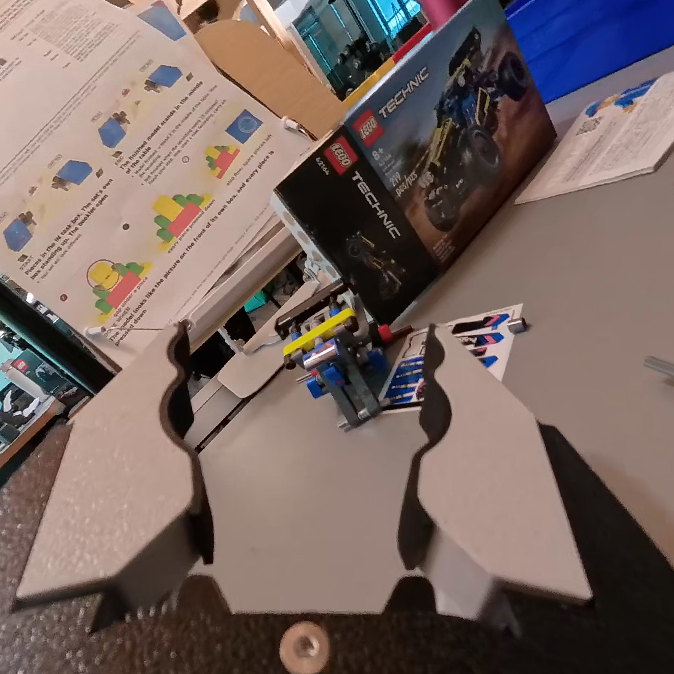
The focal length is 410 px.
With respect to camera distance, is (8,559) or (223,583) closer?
(8,559)

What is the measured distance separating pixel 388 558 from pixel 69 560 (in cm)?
15.2

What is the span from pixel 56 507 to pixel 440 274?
33.4 cm

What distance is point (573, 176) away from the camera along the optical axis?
338 mm

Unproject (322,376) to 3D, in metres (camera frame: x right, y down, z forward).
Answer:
(-0.010, 0.027, 0.260)

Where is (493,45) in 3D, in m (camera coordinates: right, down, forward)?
(0.127, -0.236, 0.368)

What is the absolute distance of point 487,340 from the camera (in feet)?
0.839

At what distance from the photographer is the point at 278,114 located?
424 millimetres

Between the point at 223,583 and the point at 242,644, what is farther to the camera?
the point at 223,583

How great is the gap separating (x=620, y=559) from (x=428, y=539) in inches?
1.14

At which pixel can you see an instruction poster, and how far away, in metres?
(74, 153), 0.394 metres

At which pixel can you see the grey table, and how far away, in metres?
(613, 301), 0.216 metres

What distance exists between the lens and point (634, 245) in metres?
0.239

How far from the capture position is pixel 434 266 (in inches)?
13.85

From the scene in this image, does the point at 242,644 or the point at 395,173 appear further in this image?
the point at 395,173

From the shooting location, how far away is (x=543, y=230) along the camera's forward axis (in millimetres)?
311

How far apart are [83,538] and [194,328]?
304mm

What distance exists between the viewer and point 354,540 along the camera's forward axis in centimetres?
19.8

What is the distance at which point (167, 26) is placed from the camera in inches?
17.10

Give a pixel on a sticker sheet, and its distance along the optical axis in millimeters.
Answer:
(409,380), 272 millimeters
